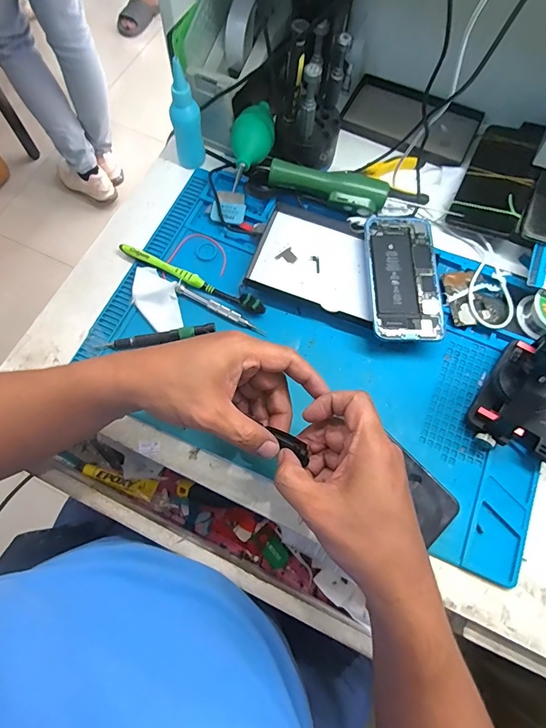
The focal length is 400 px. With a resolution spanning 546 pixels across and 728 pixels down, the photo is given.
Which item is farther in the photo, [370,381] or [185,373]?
[370,381]

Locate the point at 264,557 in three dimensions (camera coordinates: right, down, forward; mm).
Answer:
(-10, 221, 459)

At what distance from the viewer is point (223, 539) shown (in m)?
0.464

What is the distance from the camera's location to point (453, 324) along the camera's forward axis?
450 millimetres

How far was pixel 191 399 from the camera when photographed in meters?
0.294

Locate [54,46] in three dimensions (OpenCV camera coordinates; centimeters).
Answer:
(-58.3, -84.4, 107.2)

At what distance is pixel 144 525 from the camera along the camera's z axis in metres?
0.392

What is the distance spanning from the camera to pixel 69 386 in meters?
0.299

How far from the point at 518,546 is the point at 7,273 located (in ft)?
5.123

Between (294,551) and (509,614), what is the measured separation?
208 mm

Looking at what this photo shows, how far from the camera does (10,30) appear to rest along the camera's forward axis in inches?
40.64

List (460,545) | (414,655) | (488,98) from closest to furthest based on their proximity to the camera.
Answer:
(414,655) < (460,545) < (488,98)

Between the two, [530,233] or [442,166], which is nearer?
[530,233]

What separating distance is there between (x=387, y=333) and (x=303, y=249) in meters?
0.139

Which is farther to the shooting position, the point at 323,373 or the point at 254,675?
the point at 323,373

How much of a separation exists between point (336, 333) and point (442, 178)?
0.881 ft

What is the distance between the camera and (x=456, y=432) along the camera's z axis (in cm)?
41.5

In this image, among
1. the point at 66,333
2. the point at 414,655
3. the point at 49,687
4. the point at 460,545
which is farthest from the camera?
the point at 66,333

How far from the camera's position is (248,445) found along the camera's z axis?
313mm

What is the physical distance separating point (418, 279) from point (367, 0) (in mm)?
352

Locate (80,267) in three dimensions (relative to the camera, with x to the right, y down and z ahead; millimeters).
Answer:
(-223, -111, 463)

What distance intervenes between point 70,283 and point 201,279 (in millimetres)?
148

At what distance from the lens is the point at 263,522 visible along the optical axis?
0.471 metres
